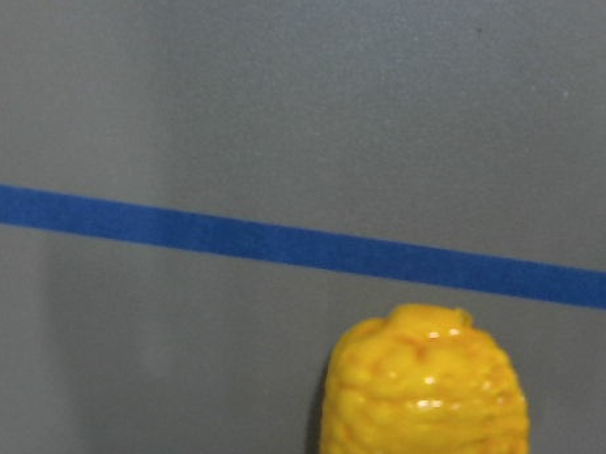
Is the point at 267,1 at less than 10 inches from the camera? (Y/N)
Y
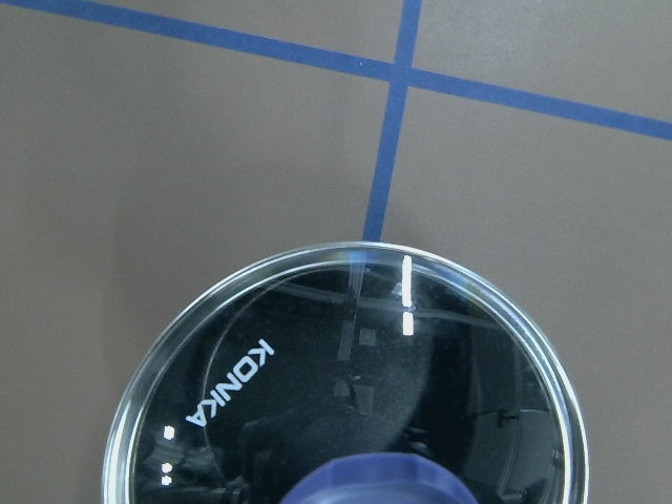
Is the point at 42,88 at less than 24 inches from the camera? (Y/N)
Y
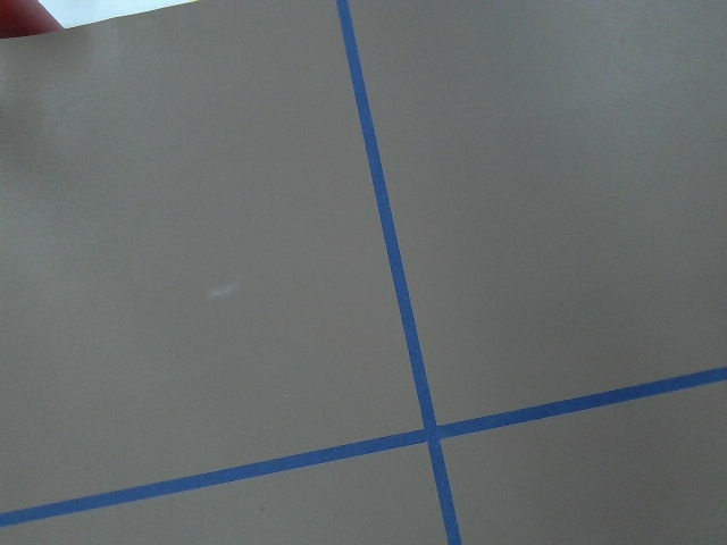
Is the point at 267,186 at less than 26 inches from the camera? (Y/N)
Y
